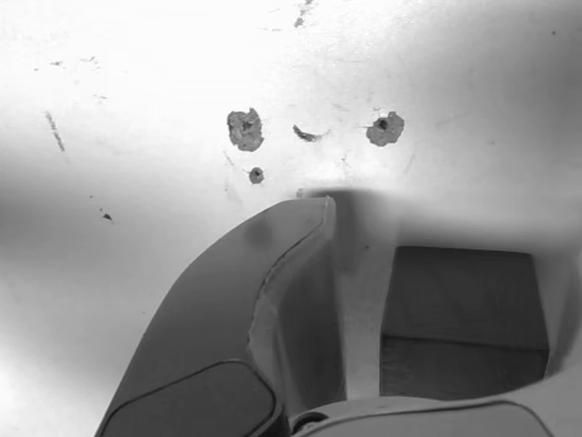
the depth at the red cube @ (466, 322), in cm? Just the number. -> 11.7
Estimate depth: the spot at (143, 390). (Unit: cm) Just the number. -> 7.3
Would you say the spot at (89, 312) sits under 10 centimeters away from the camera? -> No.
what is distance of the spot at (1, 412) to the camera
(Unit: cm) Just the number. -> 27.6
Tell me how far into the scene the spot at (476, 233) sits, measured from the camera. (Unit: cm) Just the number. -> 14.0
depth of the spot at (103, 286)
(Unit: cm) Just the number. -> 19.6
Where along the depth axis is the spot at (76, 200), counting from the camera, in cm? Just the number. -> 17.6
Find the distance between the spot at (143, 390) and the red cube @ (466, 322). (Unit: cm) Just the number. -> 7.8
